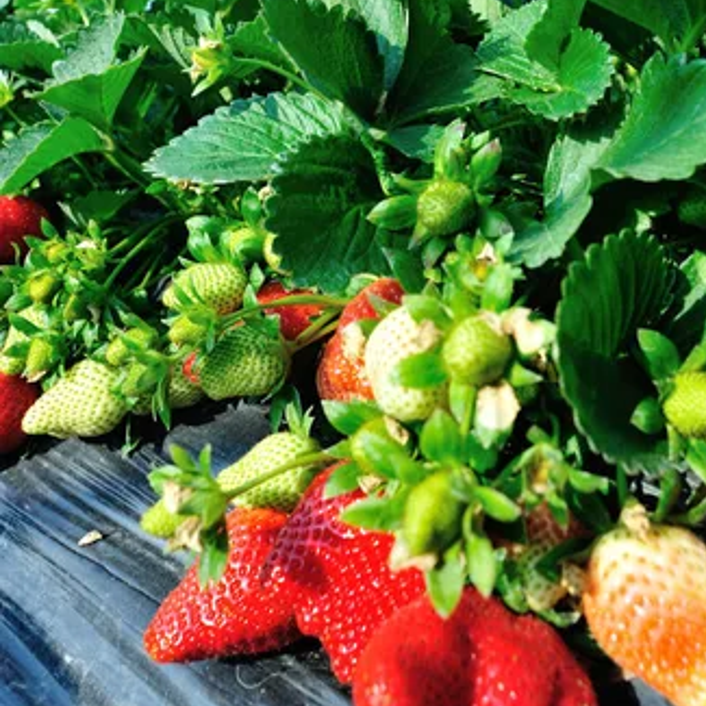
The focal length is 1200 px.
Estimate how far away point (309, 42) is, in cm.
30.1
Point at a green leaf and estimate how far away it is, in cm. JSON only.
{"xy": [607, 342], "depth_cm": 24.9}
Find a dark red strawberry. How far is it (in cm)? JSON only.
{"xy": [339, 576], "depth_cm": 26.0}
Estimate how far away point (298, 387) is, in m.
0.352
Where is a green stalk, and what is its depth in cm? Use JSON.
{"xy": [283, 470], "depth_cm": 26.6}
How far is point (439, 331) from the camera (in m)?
0.243
